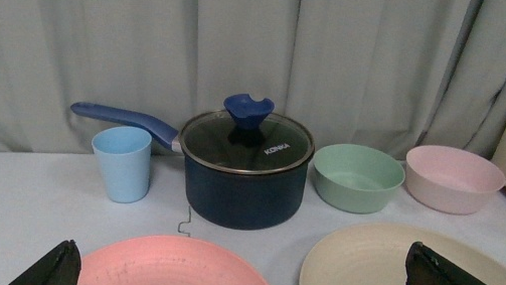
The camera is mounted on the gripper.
To place the lid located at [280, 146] at the light blue cup, which direction across the image would it travel, left or right?

Left.

is the light blue cup too wide for a gripper opening of 1 inch?

Yes.

